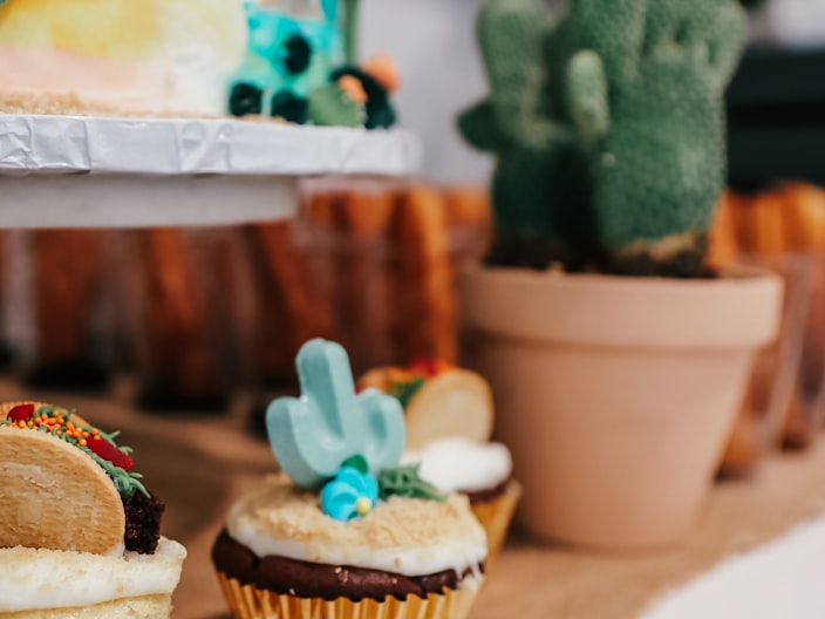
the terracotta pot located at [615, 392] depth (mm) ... 524
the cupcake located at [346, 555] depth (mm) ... 398
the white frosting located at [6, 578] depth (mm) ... 350
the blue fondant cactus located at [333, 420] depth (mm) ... 422
